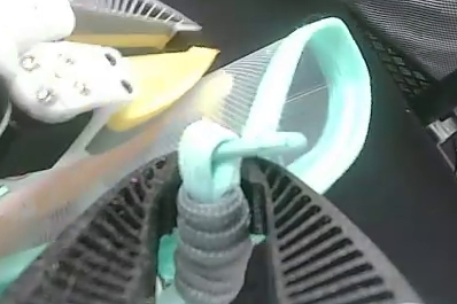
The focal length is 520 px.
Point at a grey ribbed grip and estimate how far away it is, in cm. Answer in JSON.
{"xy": [215, 244], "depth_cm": 11.4}
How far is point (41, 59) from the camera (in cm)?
14.8
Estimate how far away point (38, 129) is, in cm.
15.3
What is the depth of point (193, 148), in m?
0.12
